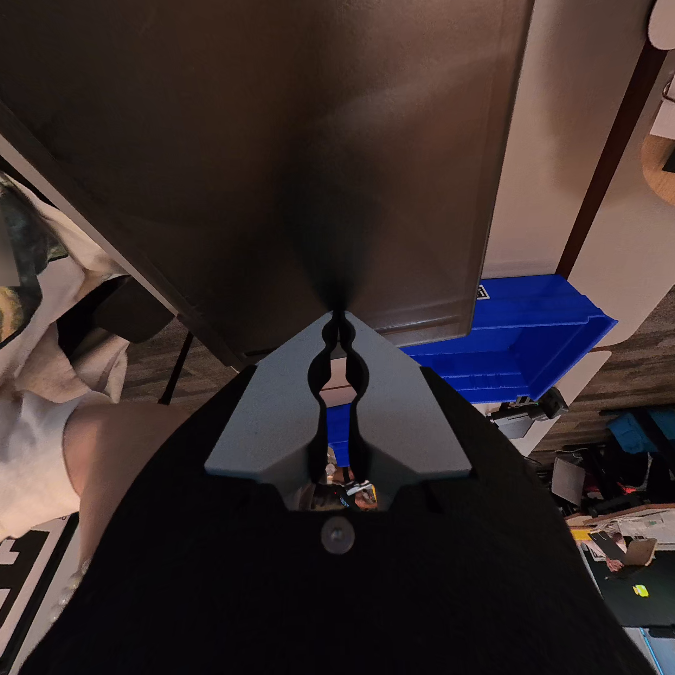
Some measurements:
The depth of the spot at (74,260) is 44 centimetres.
The spot at (668,671) has a depth from the camera of 371 centimetres.
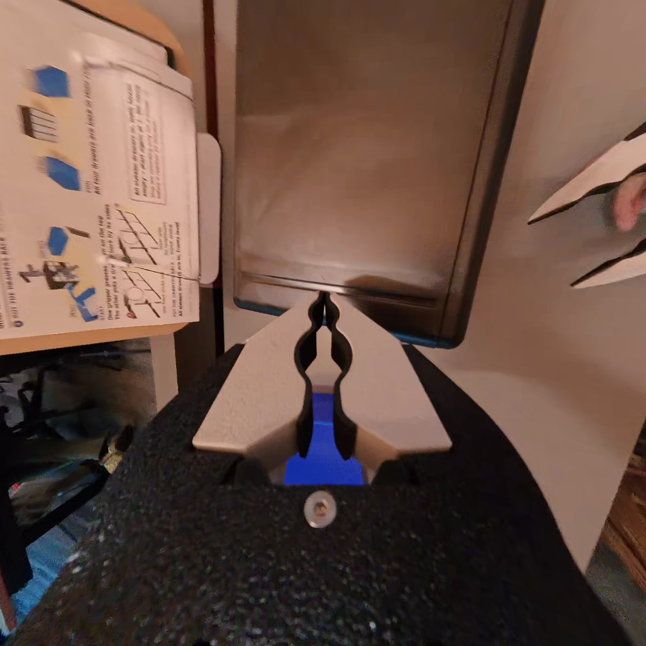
The depth of the spot at (545,418) is 35 centimetres.
The spot at (37,581) has a depth from the camera of 282 centimetres.
